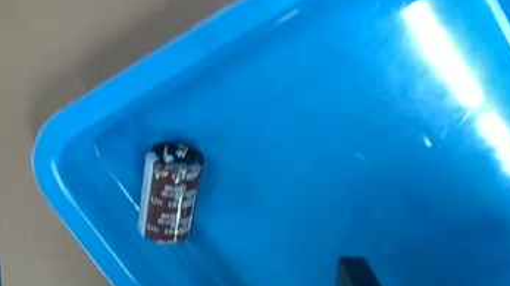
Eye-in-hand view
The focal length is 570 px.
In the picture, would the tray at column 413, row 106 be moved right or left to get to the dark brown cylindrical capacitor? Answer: left
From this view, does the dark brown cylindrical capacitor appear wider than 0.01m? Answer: yes
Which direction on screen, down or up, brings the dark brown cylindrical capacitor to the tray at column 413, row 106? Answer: up
